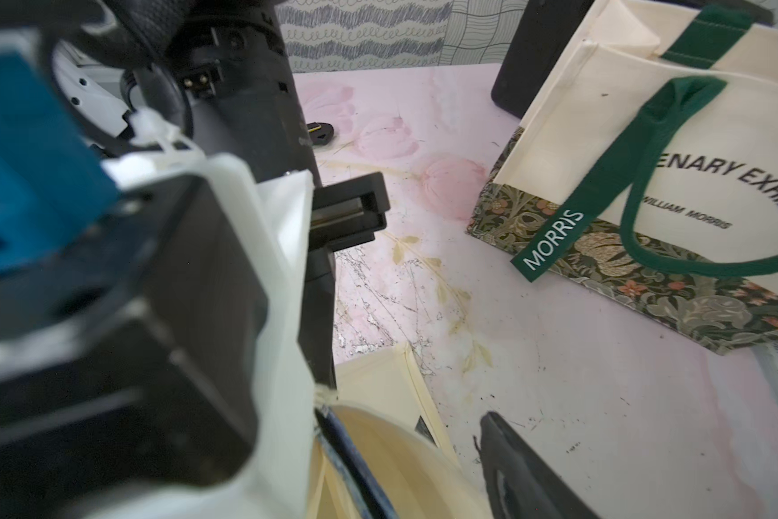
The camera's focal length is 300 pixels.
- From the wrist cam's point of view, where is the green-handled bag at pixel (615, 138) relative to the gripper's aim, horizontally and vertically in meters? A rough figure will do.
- 0.22 metres right, 0.06 metres up
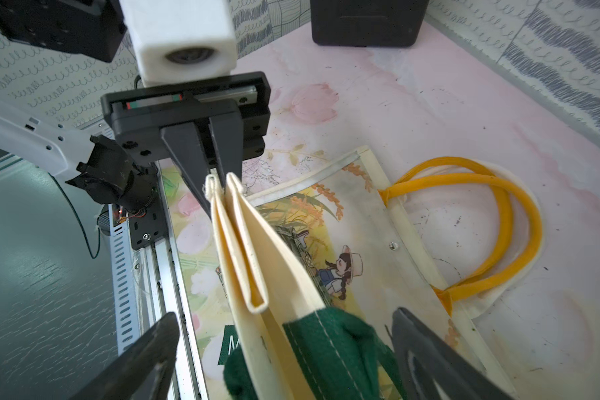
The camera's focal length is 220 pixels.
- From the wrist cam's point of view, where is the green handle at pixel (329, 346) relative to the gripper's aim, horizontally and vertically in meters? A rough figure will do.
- 0.02 metres right, 0.00 metres down
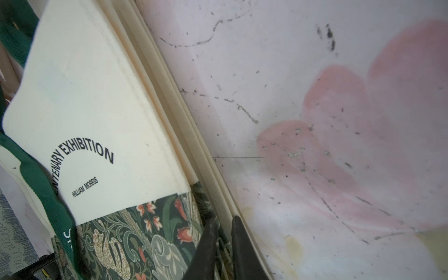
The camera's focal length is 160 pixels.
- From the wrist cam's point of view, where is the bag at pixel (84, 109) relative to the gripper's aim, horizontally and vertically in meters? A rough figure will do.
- 0.12 metres left, 0.05 metres up
